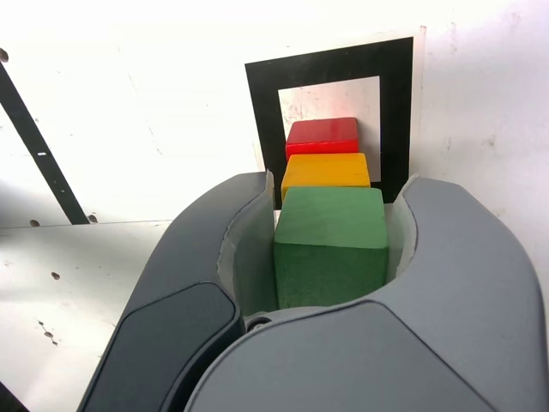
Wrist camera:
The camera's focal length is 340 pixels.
Input: The surface at x=281, y=251 — depth in inches?
Output: 5 inches
Input: Relative to the camera, is the surface at x=118, y=263 nearer than the surface at x=213, y=309?
Output: Nope
Input: please estimate depth for the surface at x=485, y=44
I need it in inches.
Output: 7 inches
